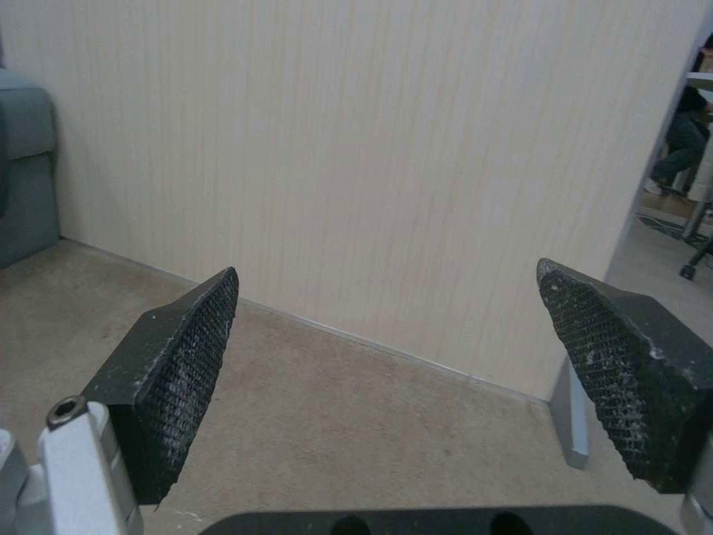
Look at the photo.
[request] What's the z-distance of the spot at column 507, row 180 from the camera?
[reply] 62.5 centimetres
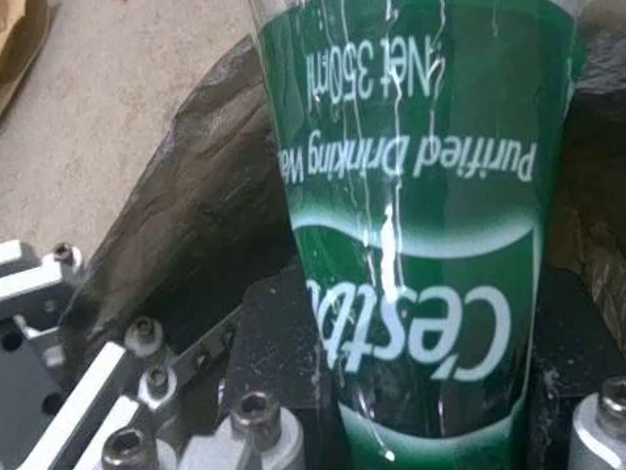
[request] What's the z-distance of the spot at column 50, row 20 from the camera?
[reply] 103.1 centimetres
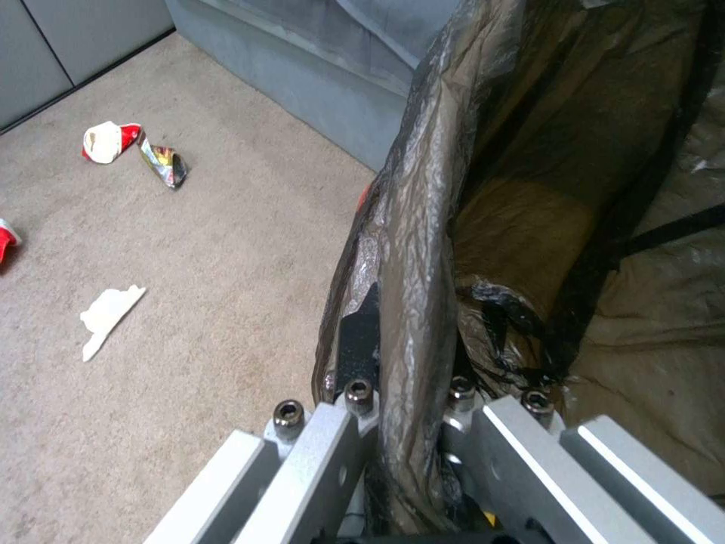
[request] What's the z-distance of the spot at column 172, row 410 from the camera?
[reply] 58.9 centimetres
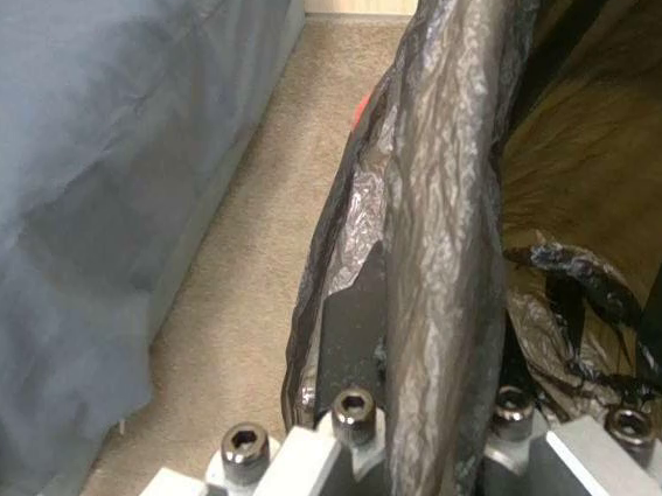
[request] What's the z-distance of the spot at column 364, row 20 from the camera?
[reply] 104.2 centimetres
